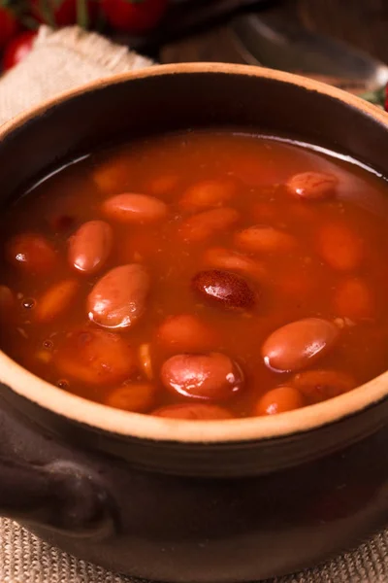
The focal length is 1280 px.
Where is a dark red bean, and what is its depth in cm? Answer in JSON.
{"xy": [223, 290], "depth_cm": 30.0}
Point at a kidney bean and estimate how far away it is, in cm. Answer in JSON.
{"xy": [95, 357], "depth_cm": 28.6}
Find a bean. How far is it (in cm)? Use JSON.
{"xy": [202, 376], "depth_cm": 27.9}
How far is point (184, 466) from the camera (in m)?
0.251
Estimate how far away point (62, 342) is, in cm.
29.2
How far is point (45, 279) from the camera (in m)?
0.310
